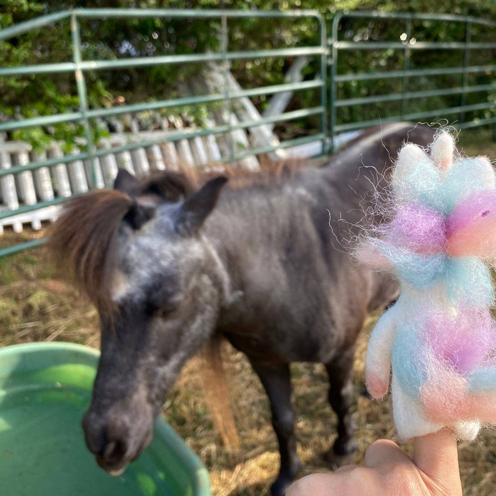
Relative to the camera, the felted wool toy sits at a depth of 23 centimeters.
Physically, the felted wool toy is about 10 centimeters in length.
